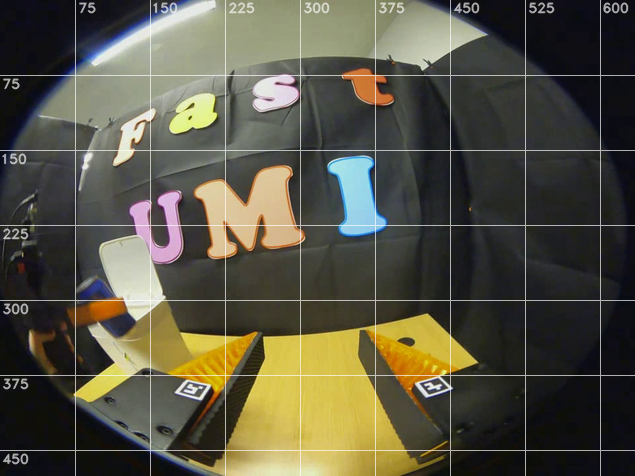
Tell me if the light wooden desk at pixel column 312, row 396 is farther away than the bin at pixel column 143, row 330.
Yes.

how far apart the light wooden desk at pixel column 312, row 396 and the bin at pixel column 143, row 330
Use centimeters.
About 40.1 centimeters, straight-line.

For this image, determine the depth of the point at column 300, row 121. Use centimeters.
About 66.5 centimeters from the camera.

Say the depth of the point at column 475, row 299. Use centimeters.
I'd estimate 66.8 centimeters.

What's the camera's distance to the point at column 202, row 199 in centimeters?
About 68.0 centimeters from the camera.

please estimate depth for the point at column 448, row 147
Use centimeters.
I'd say 65.9 centimeters.

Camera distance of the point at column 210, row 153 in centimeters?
It's 67.4 centimeters away.

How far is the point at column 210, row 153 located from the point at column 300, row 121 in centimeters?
Somewhere around 34.8 centimeters.

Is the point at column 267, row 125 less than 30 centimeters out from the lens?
No.

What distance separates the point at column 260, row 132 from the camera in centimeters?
Roughly 67.1 centimeters.

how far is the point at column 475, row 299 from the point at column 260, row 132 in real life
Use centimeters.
I get 107.8 centimeters.

